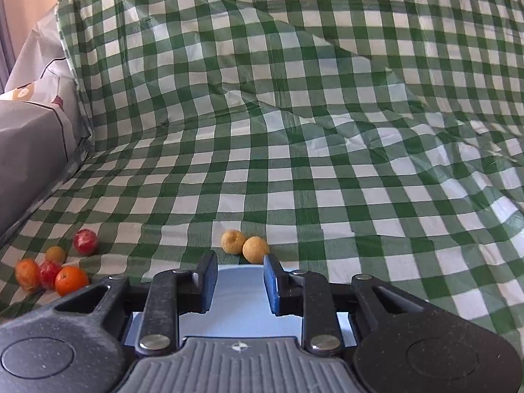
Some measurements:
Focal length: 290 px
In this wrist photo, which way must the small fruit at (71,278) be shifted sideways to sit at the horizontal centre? Right.
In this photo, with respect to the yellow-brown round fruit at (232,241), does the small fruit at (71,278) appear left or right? Left.
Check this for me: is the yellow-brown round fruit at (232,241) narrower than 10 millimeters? No.
